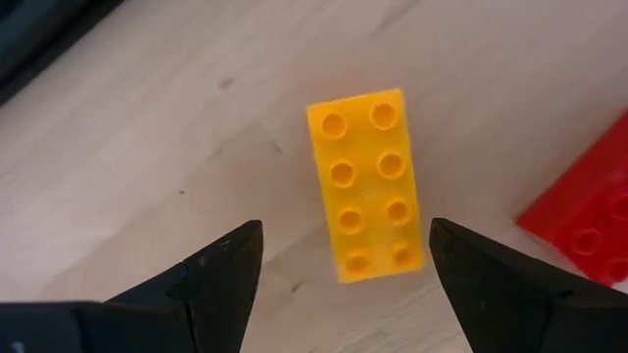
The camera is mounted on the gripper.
### Swiping the red block @ (x=576, y=216) away from the gripper: right or left, from the camera's view?
right

### A crop window starts centred on the image; to bring it closer to the red block @ (x=576, y=216), should it slide left or right?
right

